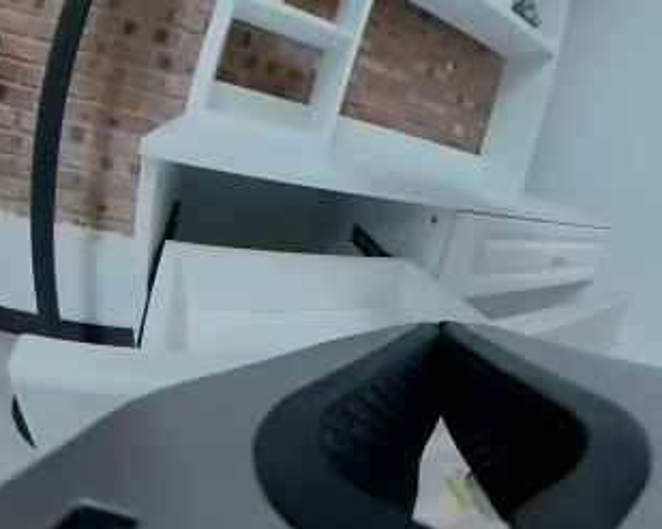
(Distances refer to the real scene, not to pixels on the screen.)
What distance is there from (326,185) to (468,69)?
3.500ft

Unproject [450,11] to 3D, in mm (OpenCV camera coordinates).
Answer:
(339, -787, 757)

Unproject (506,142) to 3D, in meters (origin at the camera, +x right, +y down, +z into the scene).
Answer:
(0.640, -0.435, 1.011)

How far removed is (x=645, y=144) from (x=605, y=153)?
6.82 inches

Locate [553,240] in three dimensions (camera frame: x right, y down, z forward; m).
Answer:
(0.450, -0.026, 0.567)

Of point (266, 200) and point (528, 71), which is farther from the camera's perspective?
point (528, 71)

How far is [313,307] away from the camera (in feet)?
1.51

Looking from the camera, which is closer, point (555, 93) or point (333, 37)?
point (333, 37)

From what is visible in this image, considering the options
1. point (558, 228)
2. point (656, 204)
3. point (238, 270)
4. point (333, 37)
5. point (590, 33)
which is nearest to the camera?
point (238, 270)

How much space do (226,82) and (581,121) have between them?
1.38 metres

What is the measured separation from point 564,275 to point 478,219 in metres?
0.37

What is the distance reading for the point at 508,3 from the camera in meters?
0.64

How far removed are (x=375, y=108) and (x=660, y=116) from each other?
109.2cm

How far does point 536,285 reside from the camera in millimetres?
606

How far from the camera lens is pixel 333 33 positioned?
0.59 metres

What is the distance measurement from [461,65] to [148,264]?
119.8 centimetres

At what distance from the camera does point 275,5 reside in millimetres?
527

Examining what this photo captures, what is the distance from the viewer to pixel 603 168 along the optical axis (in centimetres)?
93.8

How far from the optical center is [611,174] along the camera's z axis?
2.980 feet

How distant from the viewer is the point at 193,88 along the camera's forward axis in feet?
1.86

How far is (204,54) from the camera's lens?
54.0cm

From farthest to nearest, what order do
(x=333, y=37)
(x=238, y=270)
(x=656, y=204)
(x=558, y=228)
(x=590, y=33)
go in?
(x=590, y=33), (x=656, y=204), (x=333, y=37), (x=558, y=228), (x=238, y=270)

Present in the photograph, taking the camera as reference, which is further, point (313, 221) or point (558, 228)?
point (313, 221)
